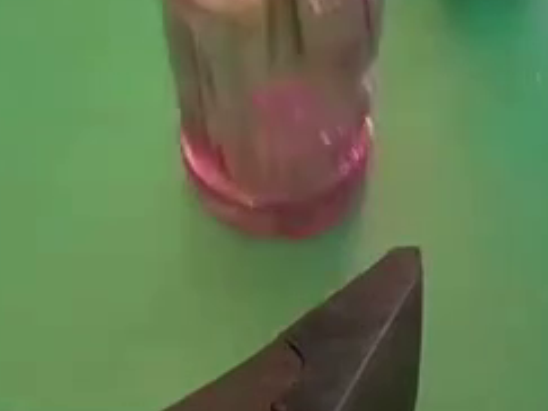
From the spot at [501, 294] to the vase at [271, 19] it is 0.120 metres.
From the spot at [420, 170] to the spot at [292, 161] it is 0.062 metres.
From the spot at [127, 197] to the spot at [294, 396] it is 0.203 metres.
